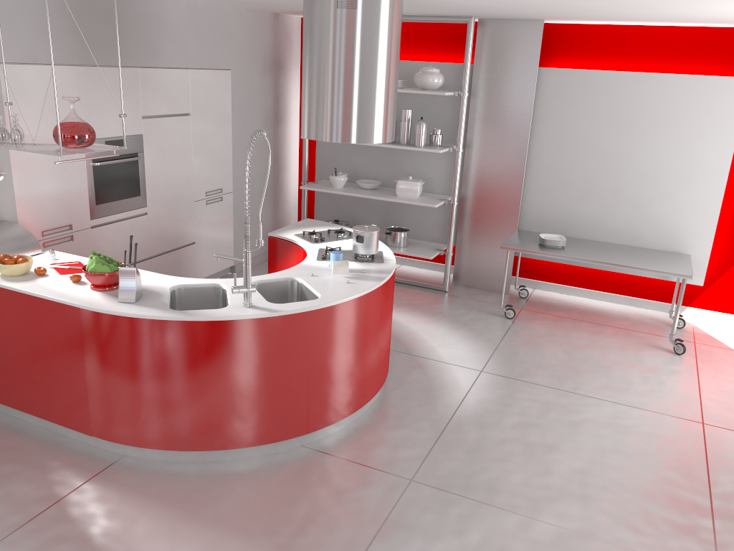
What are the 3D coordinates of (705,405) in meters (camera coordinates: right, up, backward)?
(2.37, -0.91, -4.44)

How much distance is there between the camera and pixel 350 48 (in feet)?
12.8

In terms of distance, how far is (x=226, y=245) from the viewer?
645cm

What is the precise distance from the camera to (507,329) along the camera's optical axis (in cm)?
558

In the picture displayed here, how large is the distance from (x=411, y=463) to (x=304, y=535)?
0.83 meters

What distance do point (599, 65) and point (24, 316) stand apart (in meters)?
5.16

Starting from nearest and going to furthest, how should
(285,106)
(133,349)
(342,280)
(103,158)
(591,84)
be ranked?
(133,349)
(342,280)
(103,158)
(591,84)
(285,106)

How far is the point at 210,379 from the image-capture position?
3.34m

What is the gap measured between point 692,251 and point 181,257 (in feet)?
15.2

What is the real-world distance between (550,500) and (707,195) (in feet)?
11.5

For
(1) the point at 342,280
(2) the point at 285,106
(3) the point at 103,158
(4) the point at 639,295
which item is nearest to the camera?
(1) the point at 342,280

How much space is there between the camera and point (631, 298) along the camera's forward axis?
6298 millimetres

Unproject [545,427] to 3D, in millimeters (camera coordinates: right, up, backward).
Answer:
(1142, -968, -4061)

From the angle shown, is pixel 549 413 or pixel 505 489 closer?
pixel 505 489

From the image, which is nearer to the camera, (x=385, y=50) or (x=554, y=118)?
(x=385, y=50)

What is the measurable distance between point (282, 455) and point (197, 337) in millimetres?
889

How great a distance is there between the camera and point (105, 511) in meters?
3.11

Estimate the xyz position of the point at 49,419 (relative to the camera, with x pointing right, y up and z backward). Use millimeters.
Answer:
(-1829, -829, -3666)

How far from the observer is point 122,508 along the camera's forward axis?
314 cm

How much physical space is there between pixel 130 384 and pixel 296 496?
3.45 feet

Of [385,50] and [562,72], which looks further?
[562,72]

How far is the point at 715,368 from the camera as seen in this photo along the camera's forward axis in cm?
503

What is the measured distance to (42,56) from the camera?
4.19 metres
